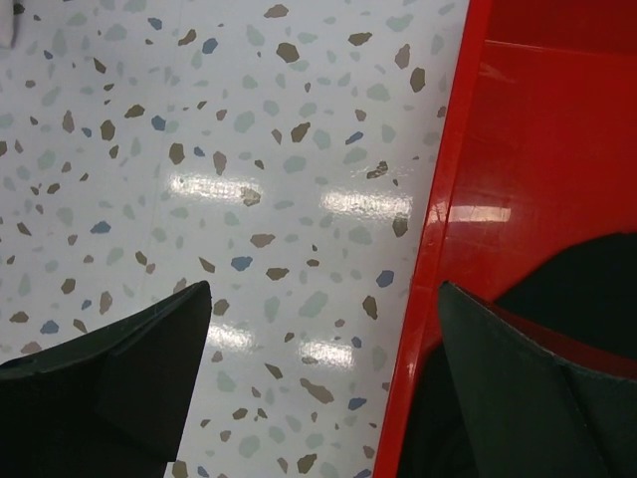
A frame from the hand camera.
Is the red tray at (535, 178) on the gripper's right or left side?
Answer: right
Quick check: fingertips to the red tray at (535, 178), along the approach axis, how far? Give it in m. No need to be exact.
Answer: approx. 0.15 m
